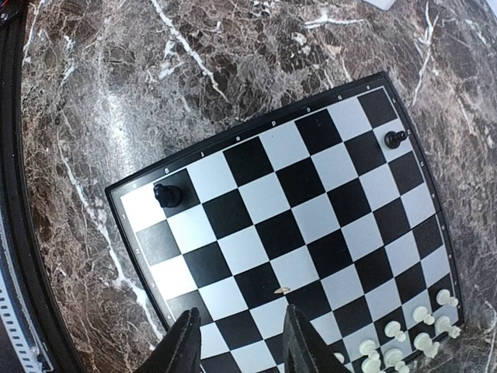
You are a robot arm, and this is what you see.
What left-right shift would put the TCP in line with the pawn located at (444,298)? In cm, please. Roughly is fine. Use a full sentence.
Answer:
Seen from the wrist camera, the pawn located at (444,298) is offset from the fingertips by 20 cm right.
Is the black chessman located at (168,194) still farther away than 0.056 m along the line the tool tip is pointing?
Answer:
yes
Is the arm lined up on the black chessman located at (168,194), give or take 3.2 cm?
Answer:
no
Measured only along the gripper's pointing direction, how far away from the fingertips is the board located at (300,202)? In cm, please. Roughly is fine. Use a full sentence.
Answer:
The approach-axis offset between the TCP and the board located at (300,202) is 12 cm.
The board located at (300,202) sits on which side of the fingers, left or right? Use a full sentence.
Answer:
Horizontally, the board located at (300,202) is offset from the gripper to the right.
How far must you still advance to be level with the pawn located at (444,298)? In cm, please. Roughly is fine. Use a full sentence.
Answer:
Measured along the approach axis, the fingertips are short of the pawn located at (444,298) by 7 cm.
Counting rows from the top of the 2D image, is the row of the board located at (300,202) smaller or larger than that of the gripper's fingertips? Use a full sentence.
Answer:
The row number is smaller for the board located at (300,202).
